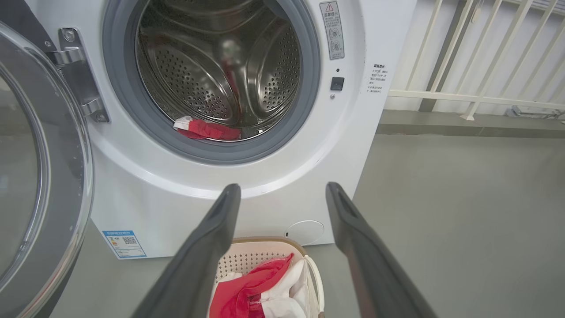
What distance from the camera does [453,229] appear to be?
760mm

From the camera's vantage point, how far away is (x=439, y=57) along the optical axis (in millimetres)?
1325

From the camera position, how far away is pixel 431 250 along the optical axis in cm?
68.1

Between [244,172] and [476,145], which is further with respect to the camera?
[476,145]

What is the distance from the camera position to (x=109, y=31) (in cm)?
29.0

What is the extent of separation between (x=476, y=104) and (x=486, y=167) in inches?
23.46

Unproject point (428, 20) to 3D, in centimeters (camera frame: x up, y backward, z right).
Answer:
(87.1, -119.8, 83.5)

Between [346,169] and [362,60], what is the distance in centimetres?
22.1

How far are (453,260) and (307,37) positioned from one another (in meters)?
0.765

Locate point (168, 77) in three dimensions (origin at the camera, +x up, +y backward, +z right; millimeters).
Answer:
(295, -664, -362)

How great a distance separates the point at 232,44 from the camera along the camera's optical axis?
2.044 ft

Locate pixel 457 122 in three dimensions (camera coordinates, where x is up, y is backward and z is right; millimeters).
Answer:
(340, -1480, 1223)

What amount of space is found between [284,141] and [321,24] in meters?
0.208

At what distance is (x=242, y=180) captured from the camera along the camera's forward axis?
0.475 meters

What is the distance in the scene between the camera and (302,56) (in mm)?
352

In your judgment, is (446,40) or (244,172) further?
(446,40)

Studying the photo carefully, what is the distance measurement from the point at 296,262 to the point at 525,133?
2065 mm

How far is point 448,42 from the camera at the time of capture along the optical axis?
4.173ft

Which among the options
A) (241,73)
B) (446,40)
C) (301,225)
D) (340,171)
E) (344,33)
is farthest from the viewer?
(446,40)

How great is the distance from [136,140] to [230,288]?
1.127ft

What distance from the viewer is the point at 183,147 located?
41.8 cm

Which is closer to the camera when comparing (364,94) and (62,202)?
(62,202)

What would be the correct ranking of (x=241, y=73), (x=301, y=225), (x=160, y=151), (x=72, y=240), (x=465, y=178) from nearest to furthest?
(x=72, y=240)
(x=160, y=151)
(x=301, y=225)
(x=241, y=73)
(x=465, y=178)
